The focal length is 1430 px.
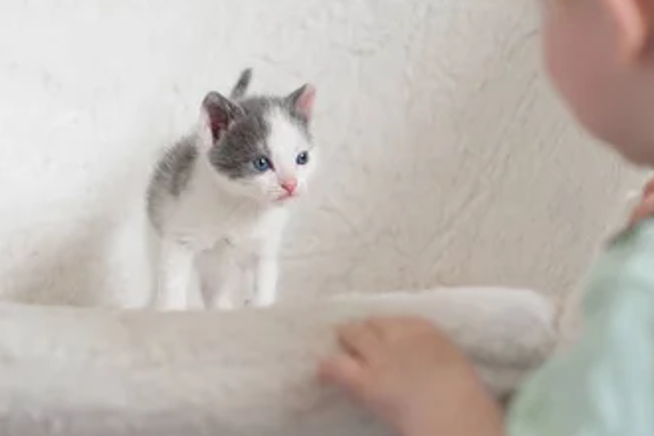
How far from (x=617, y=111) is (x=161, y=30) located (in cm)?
62

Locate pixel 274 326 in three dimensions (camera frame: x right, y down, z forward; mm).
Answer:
(-23, 47, 617)

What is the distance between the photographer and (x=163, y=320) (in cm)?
63

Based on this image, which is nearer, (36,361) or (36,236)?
(36,361)

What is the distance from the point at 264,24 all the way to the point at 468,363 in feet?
1.87

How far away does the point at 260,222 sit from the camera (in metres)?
1.02

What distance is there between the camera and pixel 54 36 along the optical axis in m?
1.07

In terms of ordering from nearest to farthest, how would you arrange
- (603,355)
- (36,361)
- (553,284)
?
(603,355)
(36,361)
(553,284)

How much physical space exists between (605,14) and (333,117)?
623 mm

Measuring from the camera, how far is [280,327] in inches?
24.3

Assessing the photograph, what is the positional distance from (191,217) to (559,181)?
0.26 metres

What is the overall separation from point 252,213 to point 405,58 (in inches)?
7.8

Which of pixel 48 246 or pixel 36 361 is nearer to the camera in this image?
pixel 36 361

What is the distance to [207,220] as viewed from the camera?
3.32 feet

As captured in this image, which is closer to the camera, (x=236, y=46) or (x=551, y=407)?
(x=551, y=407)

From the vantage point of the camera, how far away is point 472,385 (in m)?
0.60

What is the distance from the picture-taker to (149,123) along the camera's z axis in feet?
3.67

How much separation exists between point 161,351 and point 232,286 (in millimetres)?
468

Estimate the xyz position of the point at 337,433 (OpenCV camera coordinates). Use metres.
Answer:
(0.00, 0.09, 0.61)

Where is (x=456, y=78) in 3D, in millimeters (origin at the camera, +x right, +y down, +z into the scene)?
(101, -109, 1110)

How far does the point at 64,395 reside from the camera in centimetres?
59

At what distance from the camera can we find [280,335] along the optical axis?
2.01 ft

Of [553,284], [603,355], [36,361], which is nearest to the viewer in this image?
[603,355]
